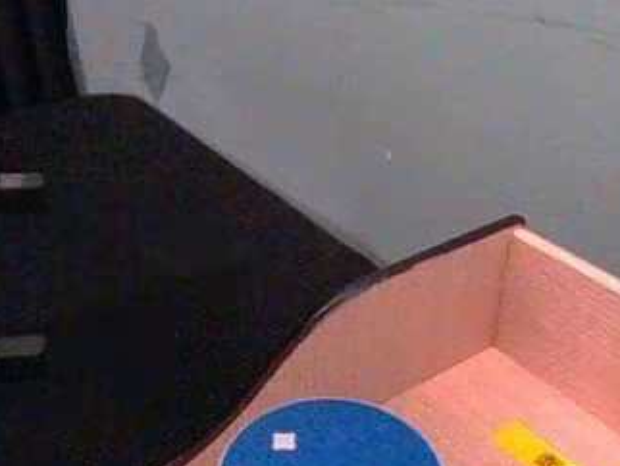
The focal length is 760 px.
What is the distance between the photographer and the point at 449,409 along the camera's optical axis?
27.2 cm

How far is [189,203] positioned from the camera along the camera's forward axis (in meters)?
0.583

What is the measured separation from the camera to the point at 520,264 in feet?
0.901

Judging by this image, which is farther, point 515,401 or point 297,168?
point 297,168

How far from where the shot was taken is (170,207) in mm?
578

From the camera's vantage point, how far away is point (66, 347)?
0.434 m

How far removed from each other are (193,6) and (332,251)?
0.247 m

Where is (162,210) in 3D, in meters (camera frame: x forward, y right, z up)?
(0.572, -0.111, 0.016)

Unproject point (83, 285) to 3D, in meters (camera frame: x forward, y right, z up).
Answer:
(0.489, -0.147, -0.035)

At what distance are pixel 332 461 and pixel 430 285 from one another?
0.118 metres

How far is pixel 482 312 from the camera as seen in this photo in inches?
11.23

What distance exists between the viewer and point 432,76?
16.28 inches

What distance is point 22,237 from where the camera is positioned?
541 millimetres

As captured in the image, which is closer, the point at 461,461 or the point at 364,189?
the point at 461,461

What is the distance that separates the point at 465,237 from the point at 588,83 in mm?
117

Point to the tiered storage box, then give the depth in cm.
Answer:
(609, 332), 24.9 cm

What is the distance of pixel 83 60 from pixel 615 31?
712mm

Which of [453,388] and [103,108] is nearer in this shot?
[453,388]
